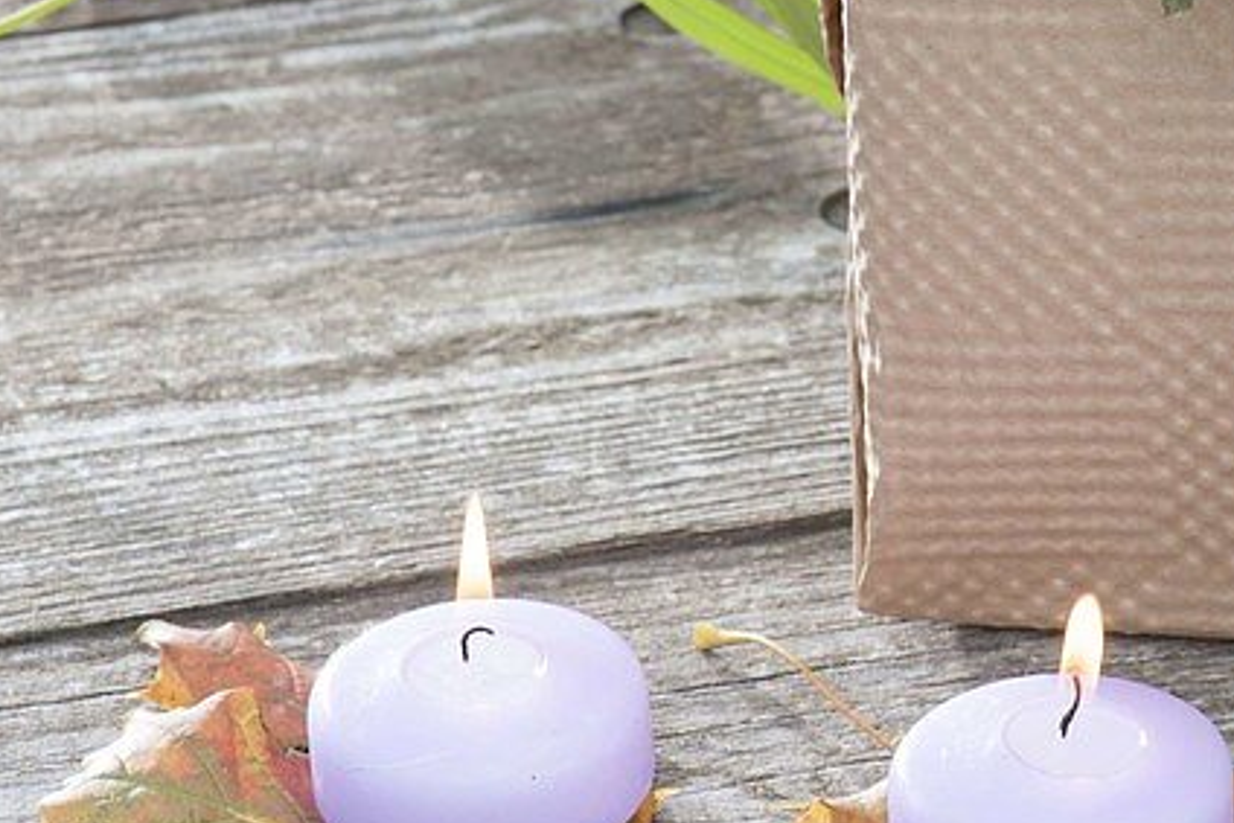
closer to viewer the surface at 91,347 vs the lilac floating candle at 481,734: the lilac floating candle at 481,734
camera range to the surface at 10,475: 0.756m
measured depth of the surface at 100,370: 0.775m
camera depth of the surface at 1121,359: 0.711m
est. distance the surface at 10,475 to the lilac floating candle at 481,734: 0.114m
